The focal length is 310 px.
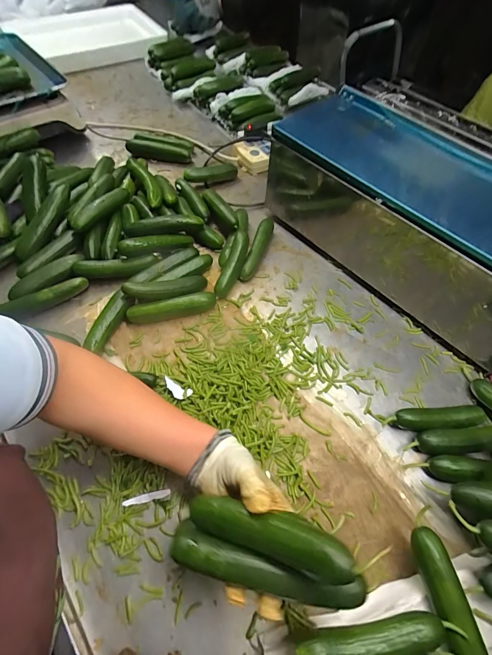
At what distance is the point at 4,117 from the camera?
634 mm

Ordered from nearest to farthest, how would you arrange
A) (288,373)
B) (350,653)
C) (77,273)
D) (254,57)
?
(350,653) < (288,373) < (77,273) < (254,57)

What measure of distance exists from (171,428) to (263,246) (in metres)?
0.367

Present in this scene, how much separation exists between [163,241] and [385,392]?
0.435 m

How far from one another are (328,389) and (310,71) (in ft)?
2.756

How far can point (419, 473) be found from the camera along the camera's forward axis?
0.404 meters

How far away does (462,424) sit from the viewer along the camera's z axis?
417 mm

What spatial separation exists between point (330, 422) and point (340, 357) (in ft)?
0.340

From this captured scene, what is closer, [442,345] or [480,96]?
[442,345]

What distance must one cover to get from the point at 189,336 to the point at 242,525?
28.9cm

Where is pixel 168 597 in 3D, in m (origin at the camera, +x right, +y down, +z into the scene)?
(-0.082, 0.288, 0.331)

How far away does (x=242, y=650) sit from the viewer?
31.4cm

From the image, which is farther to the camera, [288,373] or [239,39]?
[239,39]

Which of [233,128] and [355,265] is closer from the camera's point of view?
[355,265]

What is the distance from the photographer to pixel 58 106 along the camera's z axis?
0.675 metres

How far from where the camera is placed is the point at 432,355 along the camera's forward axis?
19.31 inches

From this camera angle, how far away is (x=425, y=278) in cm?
57.8

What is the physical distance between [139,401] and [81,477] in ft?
0.479

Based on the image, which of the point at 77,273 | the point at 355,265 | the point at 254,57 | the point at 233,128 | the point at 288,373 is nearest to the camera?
the point at 288,373

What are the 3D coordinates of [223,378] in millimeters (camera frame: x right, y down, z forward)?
(-31, 72, 442)

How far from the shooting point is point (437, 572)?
304mm

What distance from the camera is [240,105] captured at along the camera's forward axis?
71.6 cm

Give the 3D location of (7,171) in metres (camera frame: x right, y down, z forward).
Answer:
(-0.461, -0.303, 0.601)
